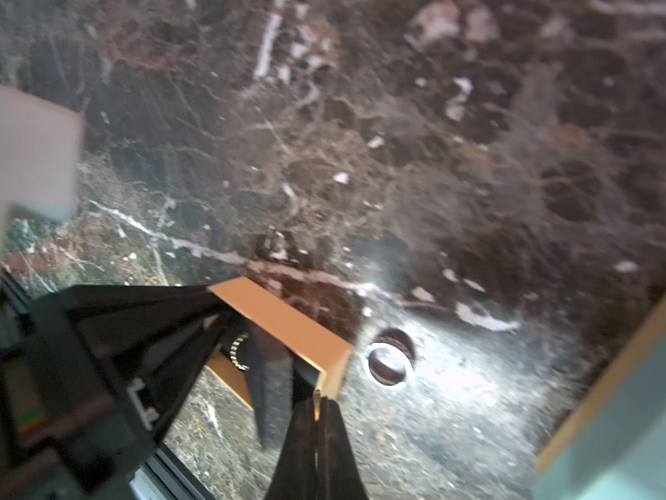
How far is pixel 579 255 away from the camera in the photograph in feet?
0.326

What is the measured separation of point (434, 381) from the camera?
0.129m

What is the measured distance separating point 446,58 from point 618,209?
0.071 m

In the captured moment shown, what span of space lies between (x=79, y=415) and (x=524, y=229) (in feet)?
0.493

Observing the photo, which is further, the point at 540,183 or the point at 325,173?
the point at 325,173

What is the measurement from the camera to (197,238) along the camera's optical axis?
0.580 feet

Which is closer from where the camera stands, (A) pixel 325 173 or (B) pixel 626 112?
(B) pixel 626 112

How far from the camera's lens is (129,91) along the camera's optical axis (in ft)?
0.581

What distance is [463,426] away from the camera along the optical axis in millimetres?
127

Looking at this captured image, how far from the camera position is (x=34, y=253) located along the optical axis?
11.79 inches

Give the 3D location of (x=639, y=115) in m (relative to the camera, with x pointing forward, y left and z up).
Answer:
(0.088, -0.087, 0.036)

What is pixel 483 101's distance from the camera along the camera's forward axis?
0.102 m

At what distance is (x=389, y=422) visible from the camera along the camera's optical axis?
5.62 inches

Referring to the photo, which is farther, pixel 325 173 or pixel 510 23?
pixel 325 173

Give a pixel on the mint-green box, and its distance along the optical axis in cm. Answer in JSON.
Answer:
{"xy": [629, 411], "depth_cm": 8.3}

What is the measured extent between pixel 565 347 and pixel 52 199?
0.552 feet

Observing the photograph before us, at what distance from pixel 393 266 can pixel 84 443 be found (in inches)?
4.67

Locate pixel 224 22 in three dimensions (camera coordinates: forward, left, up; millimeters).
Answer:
(138, 54, 105)
